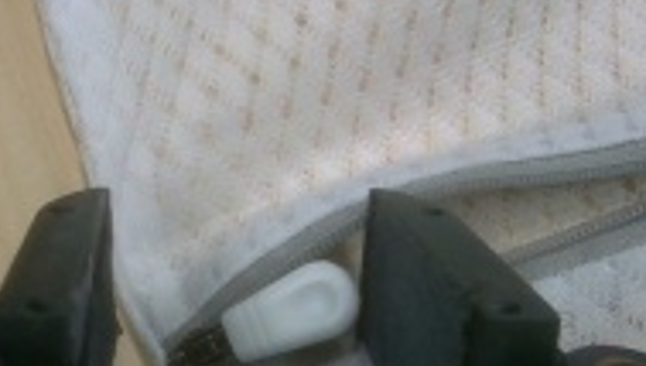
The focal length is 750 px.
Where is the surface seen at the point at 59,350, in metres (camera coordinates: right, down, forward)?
(-0.024, 0.016, 0.066)

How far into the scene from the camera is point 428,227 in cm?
9.2

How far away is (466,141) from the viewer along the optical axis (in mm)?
126

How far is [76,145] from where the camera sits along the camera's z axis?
0.427 ft

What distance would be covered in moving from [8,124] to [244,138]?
0.04m

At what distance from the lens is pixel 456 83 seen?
0.465ft

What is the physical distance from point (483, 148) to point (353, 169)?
20 mm

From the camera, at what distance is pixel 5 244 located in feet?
0.40

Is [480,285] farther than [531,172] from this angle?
No

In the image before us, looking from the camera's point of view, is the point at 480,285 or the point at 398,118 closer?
the point at 480,285

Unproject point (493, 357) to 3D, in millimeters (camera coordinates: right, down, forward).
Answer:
(16, 17, 76)

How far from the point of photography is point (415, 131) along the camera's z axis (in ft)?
0.44

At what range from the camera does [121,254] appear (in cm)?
12.2

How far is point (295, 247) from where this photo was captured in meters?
0.11

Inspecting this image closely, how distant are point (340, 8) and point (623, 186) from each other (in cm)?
5.6

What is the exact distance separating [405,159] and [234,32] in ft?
0.13

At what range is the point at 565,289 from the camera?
11.8 cm

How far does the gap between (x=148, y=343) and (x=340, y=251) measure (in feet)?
0.11

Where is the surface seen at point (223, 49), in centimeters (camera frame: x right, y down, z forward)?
(-1.8, -2.4, 13.4)
